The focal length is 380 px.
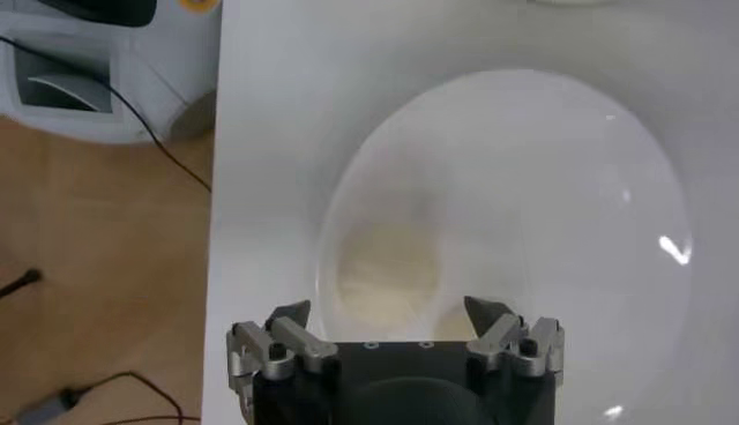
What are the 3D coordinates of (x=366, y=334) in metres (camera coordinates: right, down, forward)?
(-0.005, 0.094, 0.312)

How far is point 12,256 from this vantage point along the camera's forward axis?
0.994m

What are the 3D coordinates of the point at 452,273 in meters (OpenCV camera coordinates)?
(0.067, 0.045, 0.319)

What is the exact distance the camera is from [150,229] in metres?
1.033

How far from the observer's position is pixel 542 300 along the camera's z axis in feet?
1.087

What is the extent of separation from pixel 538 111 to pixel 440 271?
151 mm

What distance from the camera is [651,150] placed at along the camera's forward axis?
0.308 m

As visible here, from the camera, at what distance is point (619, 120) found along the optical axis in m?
0.304

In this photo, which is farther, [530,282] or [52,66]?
[52,66]

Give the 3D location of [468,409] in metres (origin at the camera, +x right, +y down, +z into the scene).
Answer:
(0.032, 0.064, 0.127)

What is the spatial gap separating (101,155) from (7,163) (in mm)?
225

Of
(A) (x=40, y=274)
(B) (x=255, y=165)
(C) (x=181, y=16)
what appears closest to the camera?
(B) (x=255, y=165)

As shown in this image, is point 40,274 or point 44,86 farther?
point 40,274

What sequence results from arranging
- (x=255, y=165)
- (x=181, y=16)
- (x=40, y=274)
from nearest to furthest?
(x=255, y=165), (x=181, y=16), (x=40, y=274)

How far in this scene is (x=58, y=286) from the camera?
1017 millimetres

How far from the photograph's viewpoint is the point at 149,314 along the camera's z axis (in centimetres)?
105.0

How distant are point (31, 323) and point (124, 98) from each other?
701 millimetres

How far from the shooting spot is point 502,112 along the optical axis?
30.0 cm

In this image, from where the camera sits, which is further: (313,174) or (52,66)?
(52,66)

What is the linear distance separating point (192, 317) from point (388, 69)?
0.991 meters

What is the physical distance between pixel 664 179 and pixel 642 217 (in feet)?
0.114

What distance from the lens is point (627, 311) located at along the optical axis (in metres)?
0.336

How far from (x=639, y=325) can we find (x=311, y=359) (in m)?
0.326
